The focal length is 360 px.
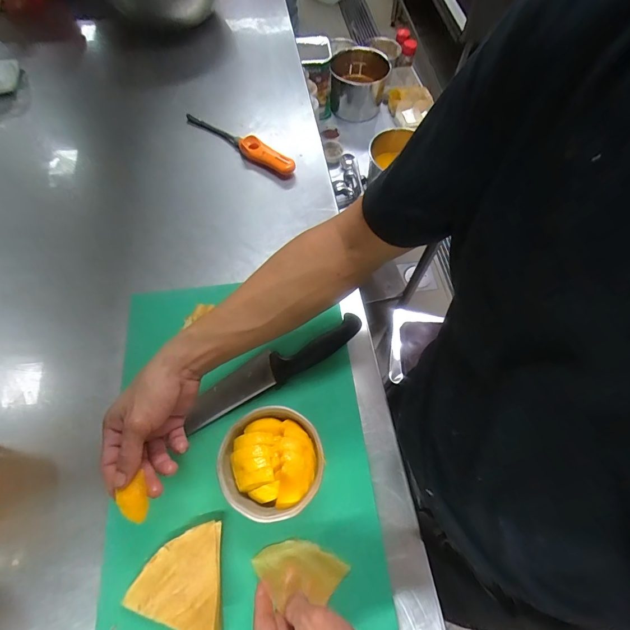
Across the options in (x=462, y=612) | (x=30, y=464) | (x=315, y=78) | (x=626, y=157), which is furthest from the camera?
(x=315, y=78)

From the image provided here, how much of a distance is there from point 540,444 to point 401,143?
0.91m

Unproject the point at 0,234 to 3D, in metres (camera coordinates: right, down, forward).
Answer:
(-0.518, -0.133, 0.586)

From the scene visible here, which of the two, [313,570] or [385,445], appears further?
[385,445]

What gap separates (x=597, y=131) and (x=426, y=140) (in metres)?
0.13

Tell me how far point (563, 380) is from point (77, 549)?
0.52 metres

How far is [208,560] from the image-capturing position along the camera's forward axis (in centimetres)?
37.5

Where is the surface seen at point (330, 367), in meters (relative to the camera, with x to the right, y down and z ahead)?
(0.022, 0.072, 0.486)

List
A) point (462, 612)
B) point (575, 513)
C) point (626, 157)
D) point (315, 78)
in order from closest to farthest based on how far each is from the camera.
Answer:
point (626, 157) < point (575, 513) < point (462, 612) < point (315, 78)

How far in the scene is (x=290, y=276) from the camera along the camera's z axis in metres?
0.37

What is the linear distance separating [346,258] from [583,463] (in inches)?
10.08

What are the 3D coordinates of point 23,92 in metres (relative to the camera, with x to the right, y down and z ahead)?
(-0.653, -0.498, 0.796)

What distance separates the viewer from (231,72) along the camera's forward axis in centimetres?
85.8

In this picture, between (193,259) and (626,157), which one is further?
(193,259)

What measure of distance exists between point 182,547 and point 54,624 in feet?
0.52

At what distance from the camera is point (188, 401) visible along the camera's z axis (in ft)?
1.29

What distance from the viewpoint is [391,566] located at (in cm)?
40.8

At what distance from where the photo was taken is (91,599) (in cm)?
38.9

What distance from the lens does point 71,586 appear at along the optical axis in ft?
1.29

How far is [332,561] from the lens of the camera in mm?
389

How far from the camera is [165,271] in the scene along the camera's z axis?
577mm

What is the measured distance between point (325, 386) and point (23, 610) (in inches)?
16.08
